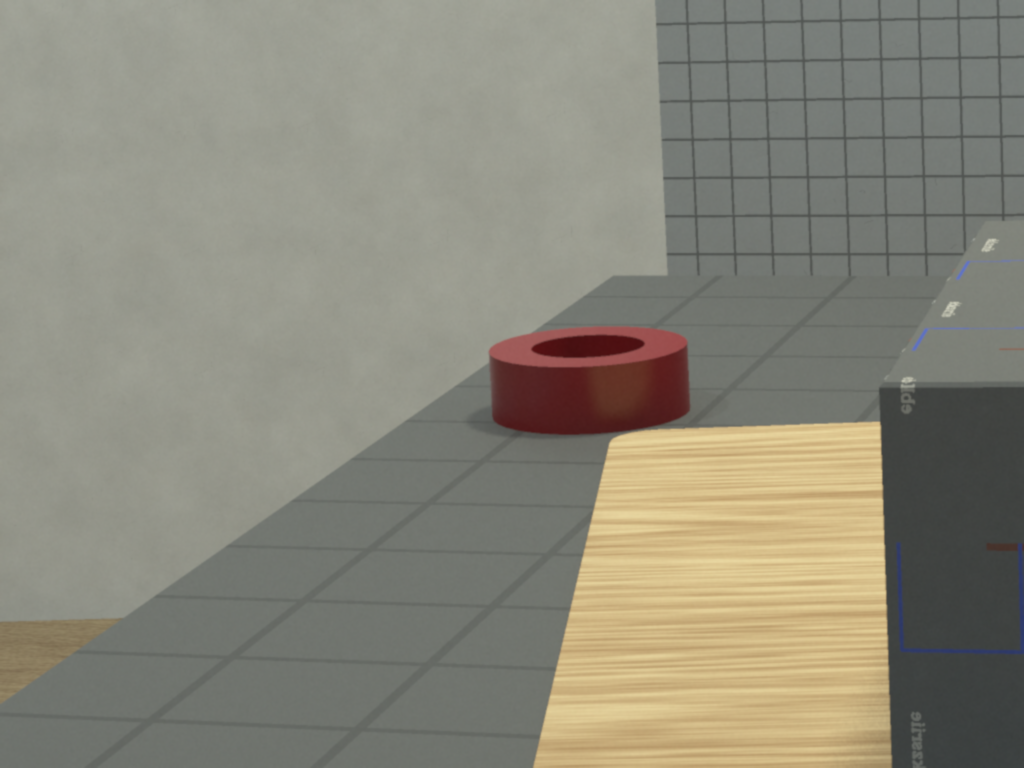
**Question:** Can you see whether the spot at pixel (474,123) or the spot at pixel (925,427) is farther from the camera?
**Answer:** the spot at pixel (474,123)

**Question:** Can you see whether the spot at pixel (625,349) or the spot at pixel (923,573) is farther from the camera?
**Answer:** the spot at pixel (625,349)

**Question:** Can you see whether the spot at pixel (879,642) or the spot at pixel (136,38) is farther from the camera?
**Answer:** the spot at pixel (136,38)

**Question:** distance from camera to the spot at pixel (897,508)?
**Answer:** 61.9 cm

